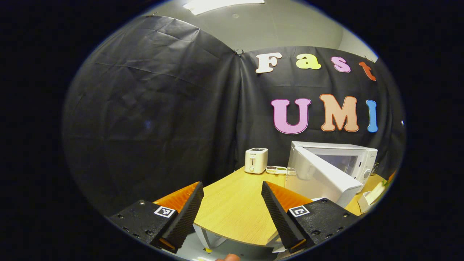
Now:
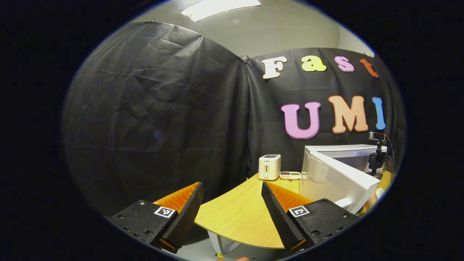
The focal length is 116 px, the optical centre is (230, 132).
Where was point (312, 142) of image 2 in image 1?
[300, 138]
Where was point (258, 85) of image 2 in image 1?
[250, 78]
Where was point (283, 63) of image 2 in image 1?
[278, 59]
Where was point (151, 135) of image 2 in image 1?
[139, 124]
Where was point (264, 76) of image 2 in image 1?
[256, 70]
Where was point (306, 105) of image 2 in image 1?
[296, 101]
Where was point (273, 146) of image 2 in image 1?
[261, 140]
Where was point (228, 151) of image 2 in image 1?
[215, 143]
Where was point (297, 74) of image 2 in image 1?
[290, 71]
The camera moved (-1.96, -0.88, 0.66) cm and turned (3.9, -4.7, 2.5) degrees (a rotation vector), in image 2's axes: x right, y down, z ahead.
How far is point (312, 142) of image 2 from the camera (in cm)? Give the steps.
In image 1: (300, 138)
Lens distortion: too large to triangulate
Estimated depth ≈ 68.8 cm
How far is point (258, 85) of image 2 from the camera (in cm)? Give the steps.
In image 1: (250, 78)
Lens distortion: too large to triangulate
Estimated depth ≈ 101.6 cm
